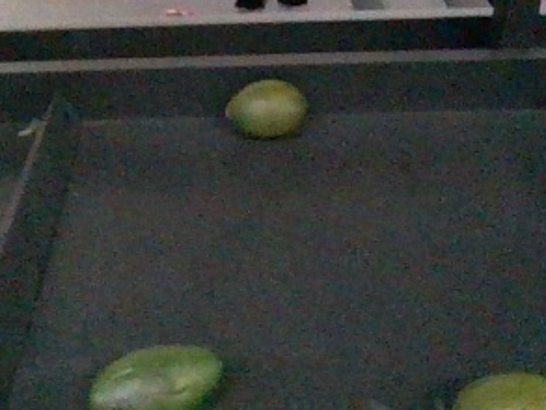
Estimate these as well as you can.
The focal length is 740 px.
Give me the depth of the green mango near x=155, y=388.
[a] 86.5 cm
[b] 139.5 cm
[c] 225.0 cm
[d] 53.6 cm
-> d
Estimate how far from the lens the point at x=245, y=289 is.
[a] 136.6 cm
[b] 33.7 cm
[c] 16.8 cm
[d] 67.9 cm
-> d
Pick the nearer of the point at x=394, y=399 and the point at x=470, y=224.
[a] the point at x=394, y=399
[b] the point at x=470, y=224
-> a
